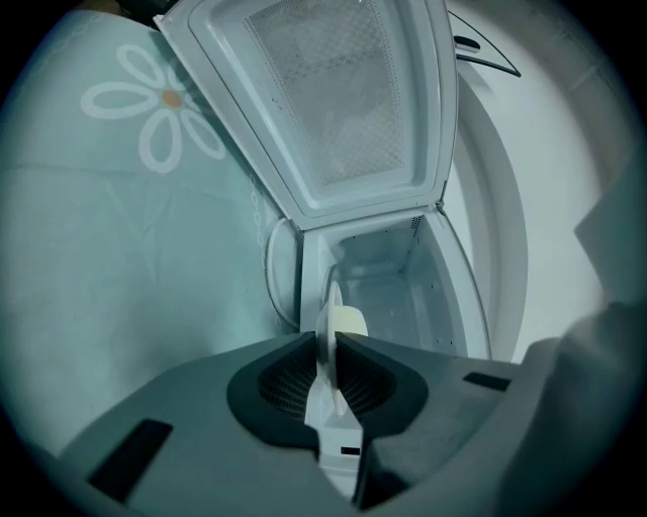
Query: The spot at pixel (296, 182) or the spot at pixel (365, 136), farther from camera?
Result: spot at pixel (296, 182)
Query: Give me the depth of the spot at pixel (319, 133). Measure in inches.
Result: 5.7
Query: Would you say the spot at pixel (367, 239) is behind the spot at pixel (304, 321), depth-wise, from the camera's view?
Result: Yes.
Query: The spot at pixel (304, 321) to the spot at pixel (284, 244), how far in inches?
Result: 4.7
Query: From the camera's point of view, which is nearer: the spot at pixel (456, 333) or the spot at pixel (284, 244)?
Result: spot at pixel (456, 333)
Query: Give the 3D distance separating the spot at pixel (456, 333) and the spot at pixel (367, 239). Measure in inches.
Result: 8.6
